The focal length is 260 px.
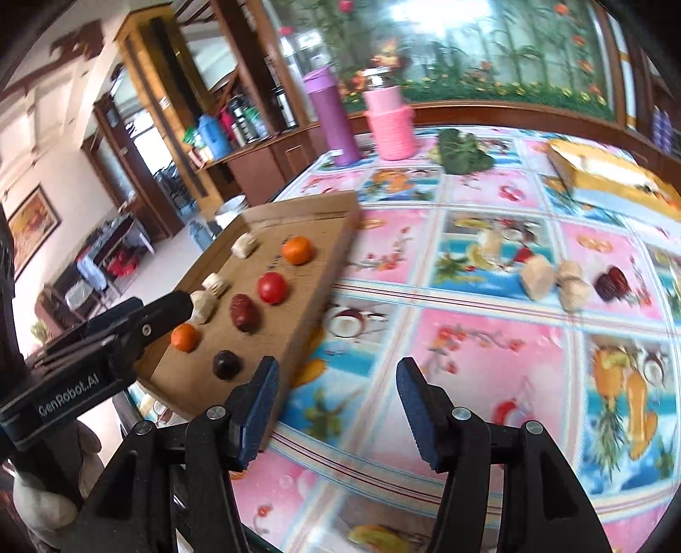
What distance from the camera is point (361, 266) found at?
0.878 ft

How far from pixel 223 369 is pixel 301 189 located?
0.384 m

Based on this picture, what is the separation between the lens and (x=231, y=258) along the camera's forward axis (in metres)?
0.367

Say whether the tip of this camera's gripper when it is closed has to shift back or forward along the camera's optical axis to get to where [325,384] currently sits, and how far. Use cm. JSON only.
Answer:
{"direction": "forward", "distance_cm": 5.9}

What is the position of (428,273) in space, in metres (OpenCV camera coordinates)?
(0.085, -0.018, 0.231)

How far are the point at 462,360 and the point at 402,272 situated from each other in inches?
4.17

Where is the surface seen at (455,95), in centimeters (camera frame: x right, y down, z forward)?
(57.3, -95.6, 89.0)

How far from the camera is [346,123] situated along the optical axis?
1.458ft

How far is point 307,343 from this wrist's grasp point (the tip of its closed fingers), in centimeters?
8.8

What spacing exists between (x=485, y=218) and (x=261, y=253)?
0.288 m

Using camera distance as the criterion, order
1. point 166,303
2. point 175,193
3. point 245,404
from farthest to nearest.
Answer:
1. point 175,193
2. point 166,303
3. point 245,404

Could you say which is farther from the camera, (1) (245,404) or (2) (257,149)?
(2) (257,149)

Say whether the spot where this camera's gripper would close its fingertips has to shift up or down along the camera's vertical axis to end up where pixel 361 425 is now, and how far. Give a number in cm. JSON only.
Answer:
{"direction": "down", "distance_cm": 5.1}

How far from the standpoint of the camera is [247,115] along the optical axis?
1418mm

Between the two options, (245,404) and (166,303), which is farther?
(166,303)

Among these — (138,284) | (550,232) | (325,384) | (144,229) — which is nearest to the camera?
(325,384)

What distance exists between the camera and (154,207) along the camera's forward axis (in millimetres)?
2845

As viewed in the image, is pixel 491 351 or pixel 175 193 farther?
pixel 175 193

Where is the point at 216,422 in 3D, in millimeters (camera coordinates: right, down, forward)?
(-39, 41, 70)

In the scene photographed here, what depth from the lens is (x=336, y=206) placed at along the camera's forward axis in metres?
0.331

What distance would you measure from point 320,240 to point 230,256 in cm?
15.3

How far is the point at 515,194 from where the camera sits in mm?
270

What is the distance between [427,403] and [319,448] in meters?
0.108

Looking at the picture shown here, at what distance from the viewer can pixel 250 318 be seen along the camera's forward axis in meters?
0.232

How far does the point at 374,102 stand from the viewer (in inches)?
14.60

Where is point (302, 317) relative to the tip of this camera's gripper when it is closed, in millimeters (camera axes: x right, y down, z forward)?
(-27, -18, 67)

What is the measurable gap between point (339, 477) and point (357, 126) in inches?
57.25
